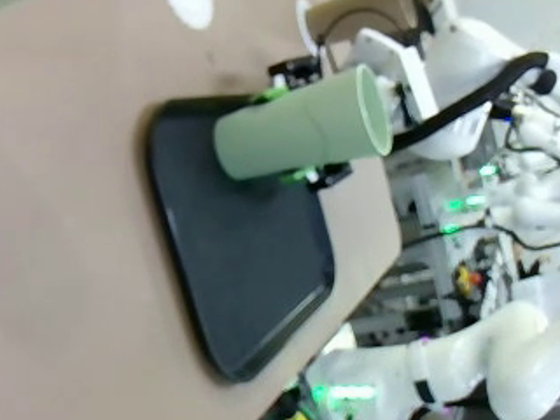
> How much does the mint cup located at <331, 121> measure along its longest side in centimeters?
17.6
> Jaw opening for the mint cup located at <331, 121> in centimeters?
6.9
